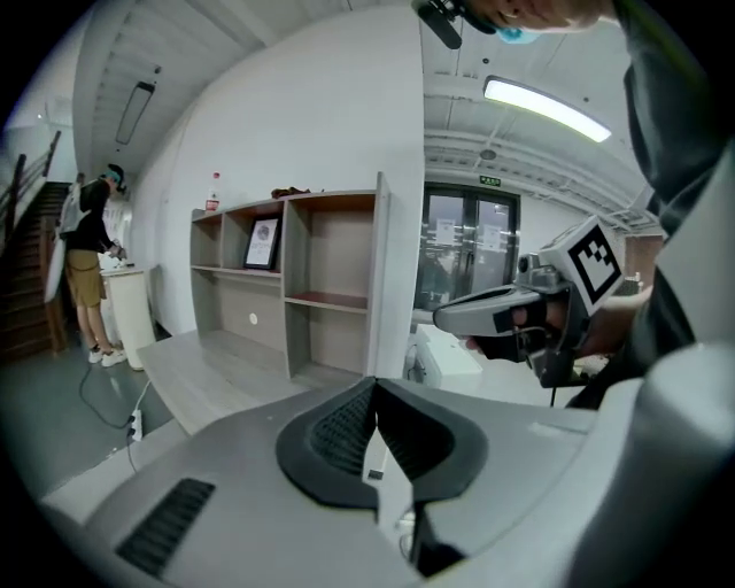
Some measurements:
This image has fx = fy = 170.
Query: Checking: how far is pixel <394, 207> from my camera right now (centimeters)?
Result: About 48.8 cm.
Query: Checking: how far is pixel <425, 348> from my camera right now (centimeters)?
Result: About 133.2 cm.
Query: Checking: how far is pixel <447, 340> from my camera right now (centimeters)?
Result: About 134.8 cm.
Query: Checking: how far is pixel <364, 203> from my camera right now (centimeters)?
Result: About 44.4 cm.
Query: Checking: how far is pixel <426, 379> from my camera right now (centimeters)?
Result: About 121.3 cm.
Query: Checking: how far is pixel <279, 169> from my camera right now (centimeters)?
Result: About 56.0 cm.
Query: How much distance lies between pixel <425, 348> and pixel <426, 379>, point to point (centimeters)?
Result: About 24.5 cm.
